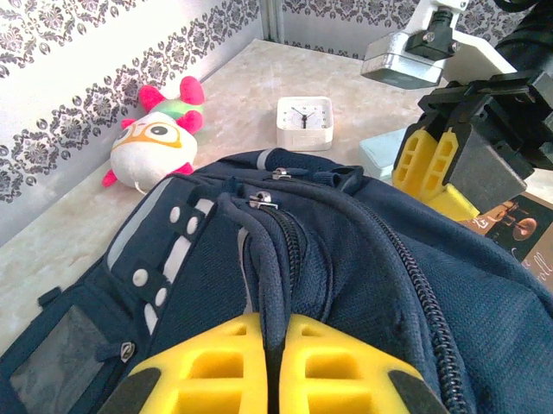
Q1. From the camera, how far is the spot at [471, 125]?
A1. Roughly 20.2 centimetres from the viewpoint.

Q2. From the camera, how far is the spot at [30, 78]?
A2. Roughly 43.1 centimetres from the viewpoint.

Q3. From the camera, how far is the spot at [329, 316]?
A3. Roughly 10.1 centimetres from the viewpoint.

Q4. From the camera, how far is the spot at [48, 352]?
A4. Roughly 31.1 centimetres from the viewpoint.

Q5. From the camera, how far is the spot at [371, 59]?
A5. Roughly 21.7 centimetres from the viewpoint.

